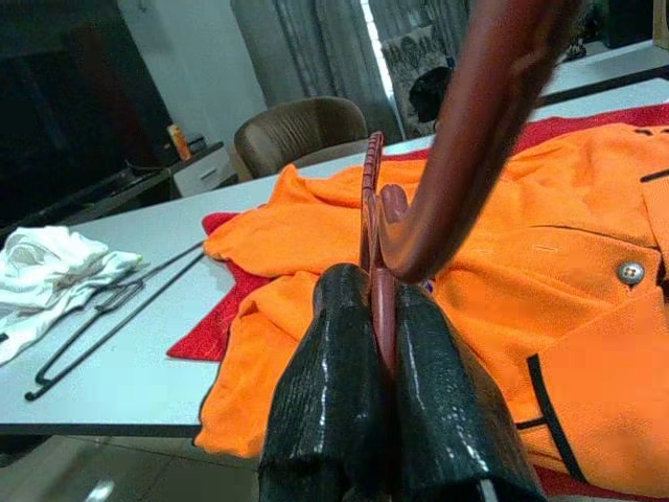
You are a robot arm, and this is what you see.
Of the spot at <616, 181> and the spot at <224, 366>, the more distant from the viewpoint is the spot at <224, 366>.
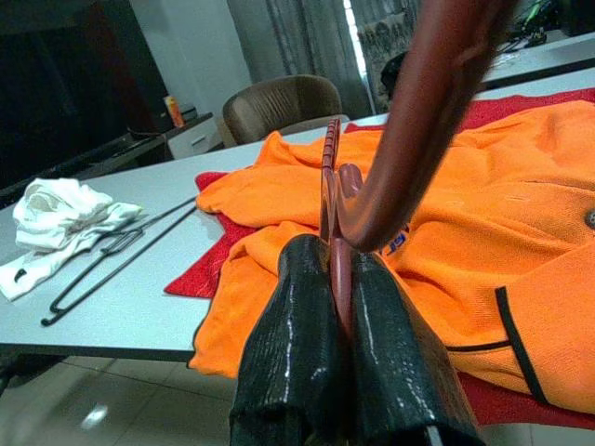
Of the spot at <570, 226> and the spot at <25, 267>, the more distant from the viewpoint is the spot at <25, 267>.
